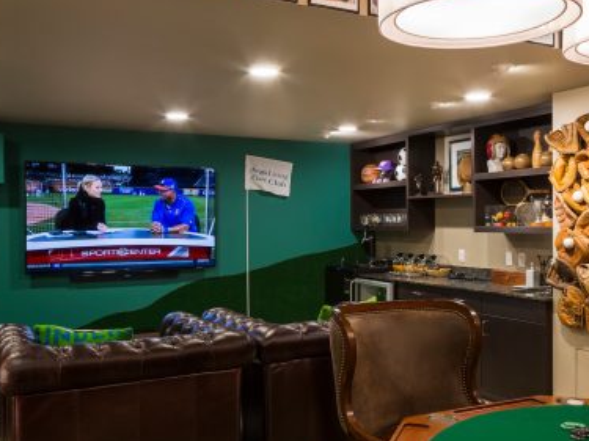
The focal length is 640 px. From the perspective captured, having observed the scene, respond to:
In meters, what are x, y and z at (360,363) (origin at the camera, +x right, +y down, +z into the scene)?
(0.25, 0.54, 2.36)

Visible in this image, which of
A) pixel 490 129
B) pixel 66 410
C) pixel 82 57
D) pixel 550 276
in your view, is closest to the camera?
pixel 66 410

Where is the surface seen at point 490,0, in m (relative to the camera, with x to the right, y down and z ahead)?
(0.44, -0.49, 1.44)

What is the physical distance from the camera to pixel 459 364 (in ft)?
8.03

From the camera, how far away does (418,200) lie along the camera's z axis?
6393 millimetres

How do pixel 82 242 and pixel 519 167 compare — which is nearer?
pixel 519 167

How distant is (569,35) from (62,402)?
2278 mm

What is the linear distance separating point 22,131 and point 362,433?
4774mm

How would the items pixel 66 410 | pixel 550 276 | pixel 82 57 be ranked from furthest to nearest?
1. pixel 550 276
2. pixel 82 57
3. pixel 66 410

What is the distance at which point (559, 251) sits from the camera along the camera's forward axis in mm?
4375

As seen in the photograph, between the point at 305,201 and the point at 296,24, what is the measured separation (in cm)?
406

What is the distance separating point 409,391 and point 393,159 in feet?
15.7

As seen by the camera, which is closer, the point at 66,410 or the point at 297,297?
the point at 66,410

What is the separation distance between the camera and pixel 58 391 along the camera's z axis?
2.61 meters

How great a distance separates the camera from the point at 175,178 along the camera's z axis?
6.33 m

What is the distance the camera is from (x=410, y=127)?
243 inches

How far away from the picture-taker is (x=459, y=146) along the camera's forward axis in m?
6.01

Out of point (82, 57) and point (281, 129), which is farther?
point (281, 129)

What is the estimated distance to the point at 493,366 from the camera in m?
4.84

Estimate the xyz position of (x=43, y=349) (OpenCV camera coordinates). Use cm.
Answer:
(-105, 54, 269)

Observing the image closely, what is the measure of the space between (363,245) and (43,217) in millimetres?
3435

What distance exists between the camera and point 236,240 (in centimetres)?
670

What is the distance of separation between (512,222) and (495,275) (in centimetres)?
59
